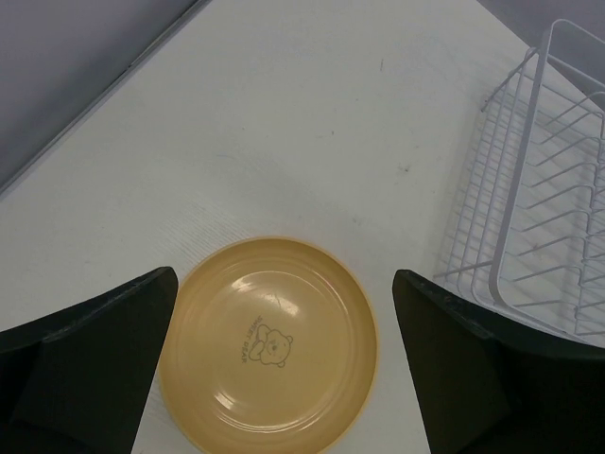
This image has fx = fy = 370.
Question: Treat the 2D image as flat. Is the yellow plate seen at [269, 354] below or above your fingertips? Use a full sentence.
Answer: The yellow plate seen at [269, 354] appears below the fingertips in the 2D image.

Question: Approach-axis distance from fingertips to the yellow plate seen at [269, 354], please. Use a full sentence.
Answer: Measured along the approach axis, the fingertips are short of the yellow plate by 49 mm.

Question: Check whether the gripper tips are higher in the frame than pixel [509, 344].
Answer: Yes.

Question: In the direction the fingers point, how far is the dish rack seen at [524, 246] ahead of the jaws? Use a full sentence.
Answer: The fingertips would draw level with the dish rack after a forward move of 186 mm.

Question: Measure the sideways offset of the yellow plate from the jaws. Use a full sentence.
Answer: To line the gripper up with the yellow plate, it needs to move 21 mm to the left.

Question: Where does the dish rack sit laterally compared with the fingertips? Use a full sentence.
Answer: Compared with the fingertips, the dish rack sits off to the side by 275 mm to the right.

